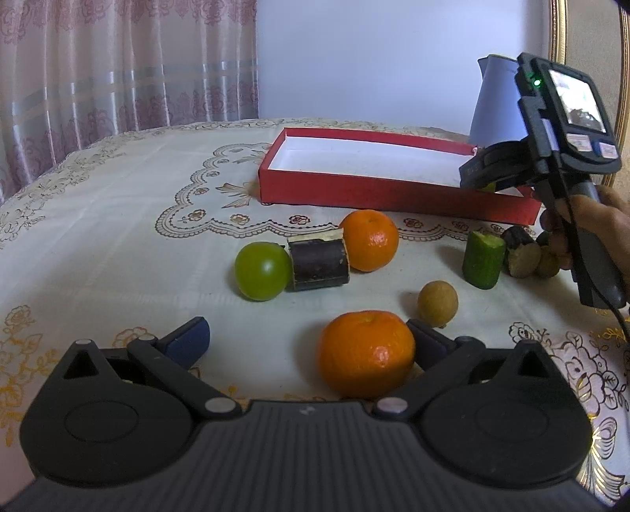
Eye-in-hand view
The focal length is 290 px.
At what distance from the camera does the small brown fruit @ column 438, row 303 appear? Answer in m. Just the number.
0.146

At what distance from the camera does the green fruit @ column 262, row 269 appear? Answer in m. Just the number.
0.158

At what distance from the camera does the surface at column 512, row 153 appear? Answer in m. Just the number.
0.187

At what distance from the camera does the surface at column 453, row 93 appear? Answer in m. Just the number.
0.918

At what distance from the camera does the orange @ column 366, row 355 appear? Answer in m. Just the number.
0.105

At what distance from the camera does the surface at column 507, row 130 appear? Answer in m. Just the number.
0.436

